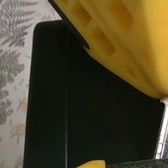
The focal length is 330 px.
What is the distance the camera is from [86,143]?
5.22 inches

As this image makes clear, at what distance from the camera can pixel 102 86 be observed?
0.479ft

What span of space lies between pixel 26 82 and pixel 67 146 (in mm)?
280

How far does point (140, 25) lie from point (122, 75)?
28 mm

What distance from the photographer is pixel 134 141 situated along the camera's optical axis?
0.417 feet

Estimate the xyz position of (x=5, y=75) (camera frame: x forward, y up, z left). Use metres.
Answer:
(0.423, 0.011, 0.090)

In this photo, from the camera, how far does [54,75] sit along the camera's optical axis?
0.157 metres

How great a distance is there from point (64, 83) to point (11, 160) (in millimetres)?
221

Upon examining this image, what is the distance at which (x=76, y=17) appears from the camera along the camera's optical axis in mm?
119

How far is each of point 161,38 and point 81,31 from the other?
0.125 feet

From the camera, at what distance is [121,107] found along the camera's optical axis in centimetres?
13.7

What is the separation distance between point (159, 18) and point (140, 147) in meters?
0.056

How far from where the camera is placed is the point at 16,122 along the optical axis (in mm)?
378

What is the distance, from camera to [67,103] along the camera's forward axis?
146 millimetres

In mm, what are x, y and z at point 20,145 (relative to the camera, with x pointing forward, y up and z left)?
(360, -60, 61)

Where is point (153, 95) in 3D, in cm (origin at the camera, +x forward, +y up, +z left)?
(10.6, -0.4, -2.2)

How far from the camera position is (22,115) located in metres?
0.381
